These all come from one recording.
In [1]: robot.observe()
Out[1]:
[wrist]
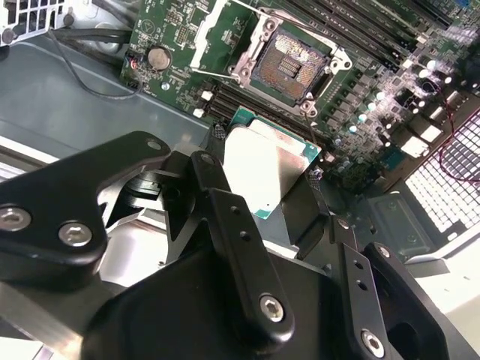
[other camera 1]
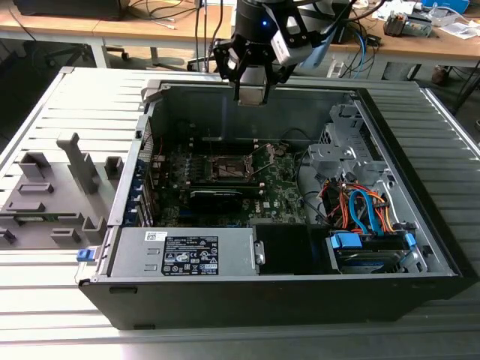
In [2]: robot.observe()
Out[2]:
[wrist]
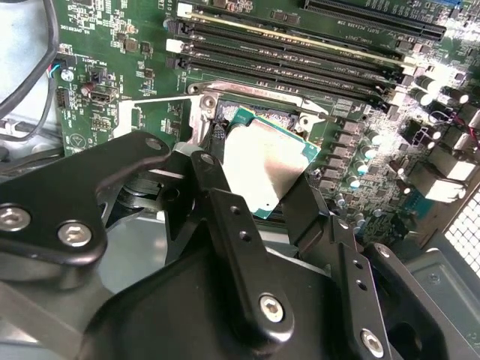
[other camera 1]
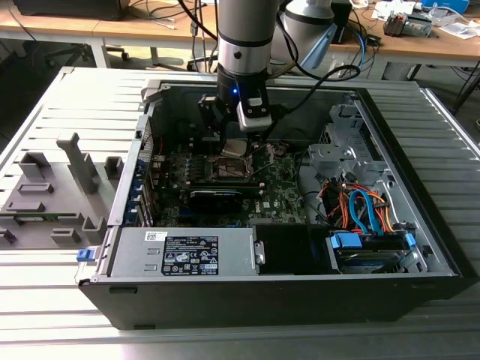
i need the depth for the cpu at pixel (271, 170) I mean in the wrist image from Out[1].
151 millimetres
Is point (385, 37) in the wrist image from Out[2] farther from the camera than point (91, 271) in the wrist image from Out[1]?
yes
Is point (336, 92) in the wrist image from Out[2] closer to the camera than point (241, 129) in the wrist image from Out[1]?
no
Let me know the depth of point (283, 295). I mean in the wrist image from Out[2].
69 millimetres
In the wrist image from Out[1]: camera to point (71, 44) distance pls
288 millimetres
